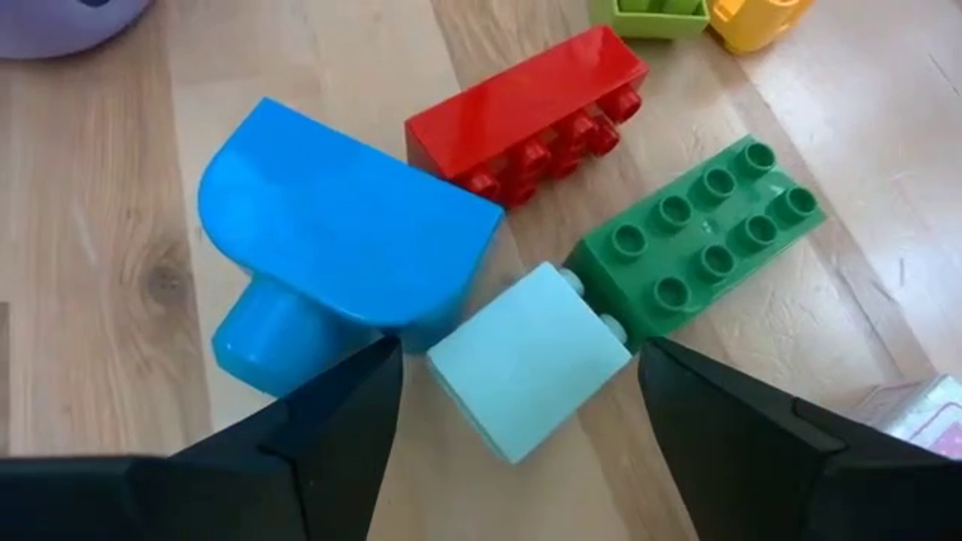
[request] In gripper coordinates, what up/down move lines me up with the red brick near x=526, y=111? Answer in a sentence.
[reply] The TCP, moving up or down in the end effector's frame to center on the red brick near x=526, y=111, needs to go 52 mm up.
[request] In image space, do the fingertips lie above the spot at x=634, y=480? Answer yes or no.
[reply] Yes.
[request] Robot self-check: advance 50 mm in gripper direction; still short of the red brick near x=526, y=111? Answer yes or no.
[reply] no
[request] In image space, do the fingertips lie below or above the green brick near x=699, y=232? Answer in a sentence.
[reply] In the photo, the fingertips are below the green brick near x=699, y=232.
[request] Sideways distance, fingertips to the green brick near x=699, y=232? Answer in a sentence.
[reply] Compared with the fingertips, the green brick near x=699, y=232 sits off to the side by 45 mm right.
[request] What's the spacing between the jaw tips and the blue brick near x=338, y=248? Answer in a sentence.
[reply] The distance separating the blue brick near x=338, y=248 from the fingertips is 48 mm.
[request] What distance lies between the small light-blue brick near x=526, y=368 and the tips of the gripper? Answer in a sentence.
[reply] Distance from the claw tips to the small light-blue brick near x=526, y=368 is estimated at 3 mm.
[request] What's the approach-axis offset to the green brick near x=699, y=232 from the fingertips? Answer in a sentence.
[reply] In the gripper's forward direction, the gap from the tips to the green brick near x=699, y=232 measures 25 mm.
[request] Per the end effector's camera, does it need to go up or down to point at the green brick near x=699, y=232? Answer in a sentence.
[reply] In the camera picture, the jaws need to travel toward the green brick near x=699, y=232 by going up.
